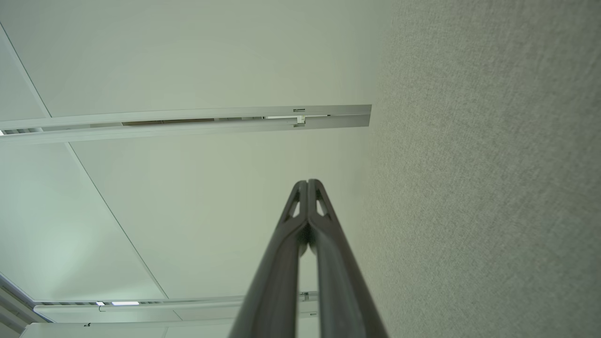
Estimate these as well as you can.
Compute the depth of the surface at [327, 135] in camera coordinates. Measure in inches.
30.5 inches.
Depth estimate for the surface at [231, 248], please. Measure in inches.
42.1 inches.
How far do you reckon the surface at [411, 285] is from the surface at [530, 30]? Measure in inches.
10.0 inches.
